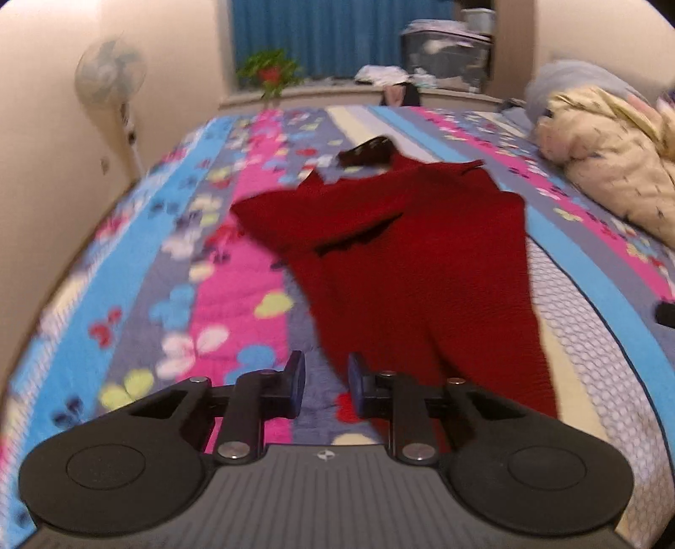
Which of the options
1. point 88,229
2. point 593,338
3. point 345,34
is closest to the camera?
point 593,338

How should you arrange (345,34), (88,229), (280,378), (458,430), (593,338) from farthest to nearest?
1. (345,34)
2. (88,229)
3. (593,338)
4. (280,378)
5. (458,430)

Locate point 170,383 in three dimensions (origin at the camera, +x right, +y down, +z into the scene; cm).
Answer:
(-14.7, 9.4, 25.7)

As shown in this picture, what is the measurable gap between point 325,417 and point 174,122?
2.052 metres

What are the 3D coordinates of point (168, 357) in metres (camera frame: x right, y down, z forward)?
(-0.158, 0.073, 0.277)

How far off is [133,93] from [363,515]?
6.905 feet

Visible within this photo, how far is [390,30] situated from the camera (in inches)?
73.27

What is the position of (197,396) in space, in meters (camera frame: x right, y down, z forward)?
(-0.038, 0.033, 0.082)

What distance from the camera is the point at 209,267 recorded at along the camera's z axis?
1.204ft

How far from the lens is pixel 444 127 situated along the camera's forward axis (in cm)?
70.4

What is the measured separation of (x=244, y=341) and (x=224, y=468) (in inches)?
9.64

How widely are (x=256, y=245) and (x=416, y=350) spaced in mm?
240

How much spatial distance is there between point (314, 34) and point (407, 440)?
267.3cm

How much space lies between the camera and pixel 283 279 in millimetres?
346

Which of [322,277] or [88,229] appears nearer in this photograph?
[322,277]

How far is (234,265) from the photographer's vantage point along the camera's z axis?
36.7cm

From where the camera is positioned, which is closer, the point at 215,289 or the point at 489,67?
the point at 215,289

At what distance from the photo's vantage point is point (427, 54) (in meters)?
1.620

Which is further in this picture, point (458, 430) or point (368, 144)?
point (368, 144)

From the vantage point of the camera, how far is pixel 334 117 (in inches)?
29.75

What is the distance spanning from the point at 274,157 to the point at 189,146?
274 mm

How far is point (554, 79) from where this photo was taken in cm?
60.3

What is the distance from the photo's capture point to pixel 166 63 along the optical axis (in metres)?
1.365
